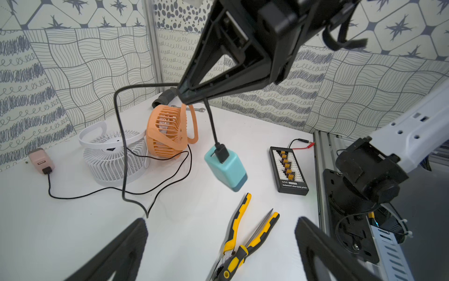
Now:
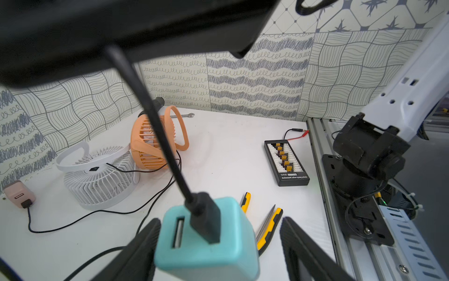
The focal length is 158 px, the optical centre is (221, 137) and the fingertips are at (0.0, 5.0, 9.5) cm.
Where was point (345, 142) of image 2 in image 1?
[347, 160]
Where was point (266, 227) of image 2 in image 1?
[262, 228]
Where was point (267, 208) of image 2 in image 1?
[265, 211]
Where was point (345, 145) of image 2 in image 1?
[347, 162]
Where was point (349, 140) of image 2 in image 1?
[352, 159]
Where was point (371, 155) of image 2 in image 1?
[369, 176]
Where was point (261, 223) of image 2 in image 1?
[258, 223]
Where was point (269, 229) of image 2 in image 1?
[264, 230]
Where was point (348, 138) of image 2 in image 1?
[351, 157]
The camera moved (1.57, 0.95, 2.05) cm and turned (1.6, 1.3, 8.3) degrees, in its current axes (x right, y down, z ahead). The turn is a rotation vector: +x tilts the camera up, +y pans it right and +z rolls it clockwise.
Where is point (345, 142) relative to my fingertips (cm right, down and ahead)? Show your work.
In image 1: (347, 160)
Lens distortion: small
With the camera's turn undone = (347, 160) rotated by (-1.6, -1.3, -8.3) degrees = (344, 146)
Shift in y = 146 - 142 = 4 px, too small to triangulate
Depth ≈ 26.0 cm
Right of the camera = (x - centre x) * depth / focal length = (345 - 221) * 26.0 / 158 = 20.4 cm
Down from the camera = (y - centre y) * depth / focal length = (142 - 137) * 26.0 / 158 = 0.8 cm
From the fingertips = (right, down, depth) - fingertips = (20.4, 0.8, 26.0) - (0.0, 5.0, 9.5) = (20.4, -4.2, 16.5) cm
If I closed now, would that point be between the fingertips? no
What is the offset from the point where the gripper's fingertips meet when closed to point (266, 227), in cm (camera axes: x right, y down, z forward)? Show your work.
In image 1: (262, 228)
Lens distortion: small
With the camera's turn undone = (262, 228) rotated by (-1.6, -1.3, -8.3) degrees = (272, 227)
Shift in x = 272 - 266 = 6 px, too small to triangulate
Depth ≈ 27.9 cm
Right of the camera ≈ 7.9 cm
Down from the camera ≈ 15.0 cm
From the fingertips = (right, down, depth) - fingertips = (7.9, 15.0, 27.9) - (0.0, 5.0, 9.5) = (7.9, 10.0, 18.4) cm
If I closed now, would that point be between the fingertips? no
